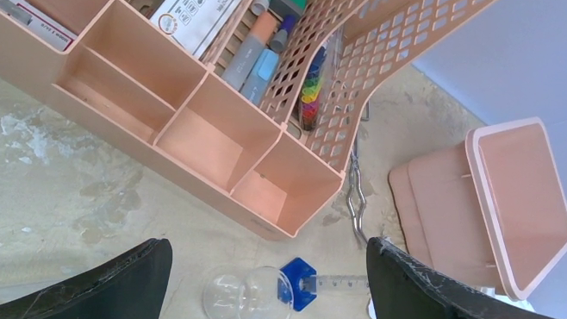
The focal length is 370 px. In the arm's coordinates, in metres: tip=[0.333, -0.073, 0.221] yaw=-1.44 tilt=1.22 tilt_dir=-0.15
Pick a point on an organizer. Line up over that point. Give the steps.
Organizer: pixel (147, 96)
Spot straight below the gripper: (120, 271)
Error right in the picture: about -0.013 m, after correcting for the viewing angle (in raw pixels, the point is right of the landing spot)
Error up in the picture: about 0.131 m
Picture right, in the arm's axes = (cos(yaw), sin(yaw)) = (cos(-1.44), sin(-1.44)) = (0.130, -0.991)
Picture up, in the arm's axes = (-sin(yaw), cos(yaw)) = (0.991, 0.130)
Move = error right * picture right + error up * picture up = -0.013 * (0.130, -0.991) + 0.131 * (0.991, 0.130) = (0.128, 0.030) m
Goal = tip + move = (0.333, -0.073) + (0.128, 0.030) = (0.461, -0.043) m
Length of the move = sqrt(0.128^2 + 0.030^2) = 0.131 m
Lined up already (within 0.02 m)? 0.131 >= 0.02, so no
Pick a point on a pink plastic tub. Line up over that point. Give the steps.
Pink plastic tub: pixel (480, 197)
Spot straight below the gripper: (120, 271)
Error right in the picture: about 0.353 m
Error up in the picture: about 0.094 m
Picture right, in the arm's axes = (cos(yaw), sin(yaw)) = (cos(-1.44), sin(-1.44)) = (0.130, -0.991)
Picture up, in the arm's axes = (-sin(yaw), cos(yaw)) = (0.991, 0.130)
Move = error right * picture right + error up * picture up = 0.353 * (0.130, -0.991) + 0.094 * (0.991, 0.130) = (0.139, -0.338) m
Goal = tip + move = (0.333, -0.073) + (0.139, -0.338) = (0.472, -0.411) m
Length of the move = sqrt(0.139^2 + (-0.338)^2) = 0.365 m
Lined up already (within 0.02 m)? 0.365 >= 0.02, so no
